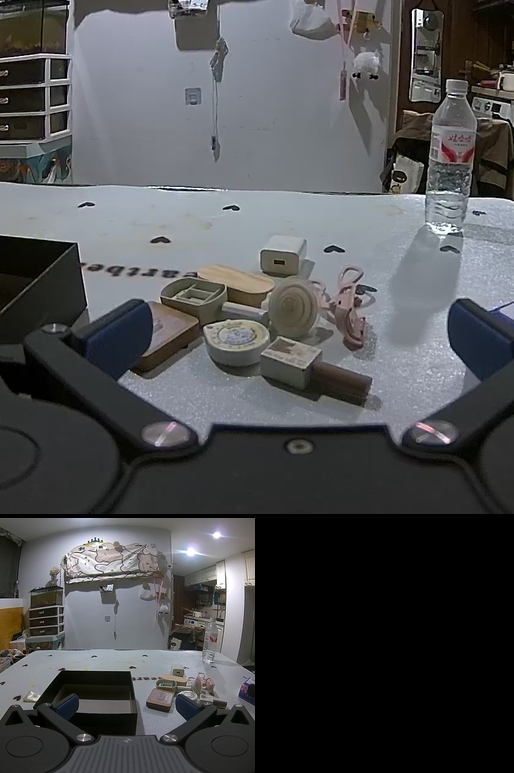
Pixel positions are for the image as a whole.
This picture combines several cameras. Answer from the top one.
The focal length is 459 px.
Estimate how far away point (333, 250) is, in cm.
59.5
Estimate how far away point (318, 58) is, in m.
1.473
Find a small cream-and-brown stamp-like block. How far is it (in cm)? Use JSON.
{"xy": [315, 365], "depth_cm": 32.7}
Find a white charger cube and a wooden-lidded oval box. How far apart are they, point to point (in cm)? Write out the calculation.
White charger cube: pixel (281, 254), depth ≈ 51.7 cm
Wooden-lidded oval box: pixel (236, 279), depth ≈ 45.0 cm
Offset across the image ≈ 4.6 cm
Depth offset = 51.7 - 45.0 = 6.7 cm
Straight-line distance = sqrt(offset across the image^2 + depth offset^2) = sqrt(4.6^2 + 6.7^2) = 8.1 cm
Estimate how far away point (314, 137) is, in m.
1.536
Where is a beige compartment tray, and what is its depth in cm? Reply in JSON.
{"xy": [195, 294], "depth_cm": 42.8}
